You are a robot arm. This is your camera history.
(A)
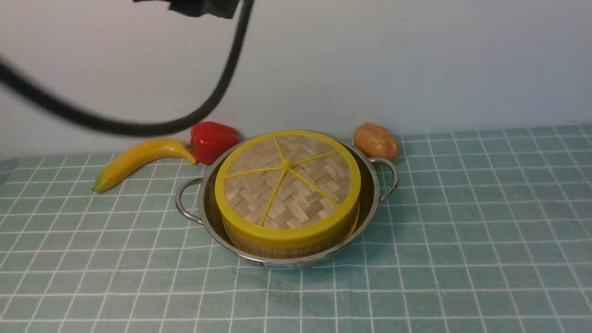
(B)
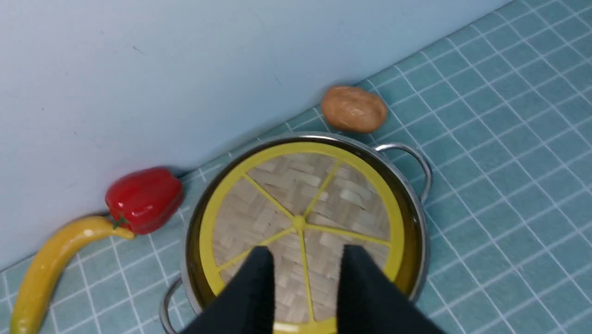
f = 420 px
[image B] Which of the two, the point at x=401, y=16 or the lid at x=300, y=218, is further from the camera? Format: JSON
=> {"estimate": "point at x=401, y=16"}
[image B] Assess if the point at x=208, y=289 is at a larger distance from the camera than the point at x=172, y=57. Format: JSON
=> {"estimate": false}
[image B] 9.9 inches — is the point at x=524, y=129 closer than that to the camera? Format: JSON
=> {"estimate": false}
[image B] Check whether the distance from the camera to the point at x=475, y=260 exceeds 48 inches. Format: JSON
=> {"estimate": false}
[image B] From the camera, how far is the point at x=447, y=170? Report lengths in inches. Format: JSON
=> {"estimate_in": 21.3}
